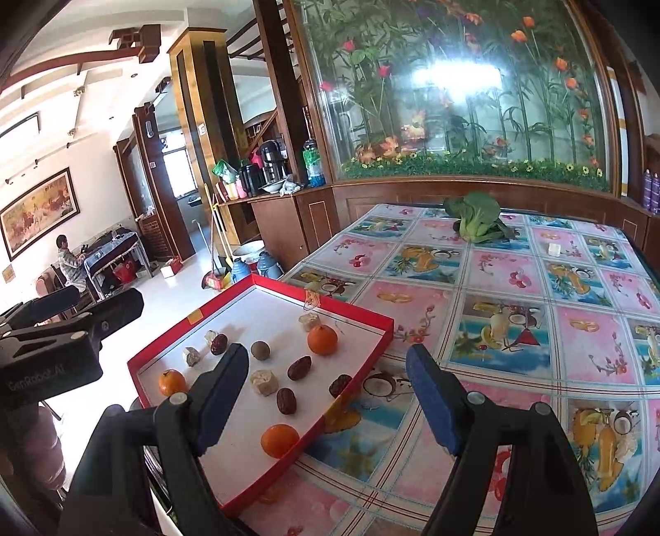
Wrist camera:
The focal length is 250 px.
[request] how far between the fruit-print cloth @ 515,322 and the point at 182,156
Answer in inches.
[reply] around 226 inches
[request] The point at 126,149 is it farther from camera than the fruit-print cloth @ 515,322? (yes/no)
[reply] yes
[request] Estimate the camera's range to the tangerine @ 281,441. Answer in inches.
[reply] around 7 inches
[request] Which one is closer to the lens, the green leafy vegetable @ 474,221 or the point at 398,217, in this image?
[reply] the green leafy vegetable @ 474,221
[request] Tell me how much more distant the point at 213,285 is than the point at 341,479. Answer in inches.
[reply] around 81 inches
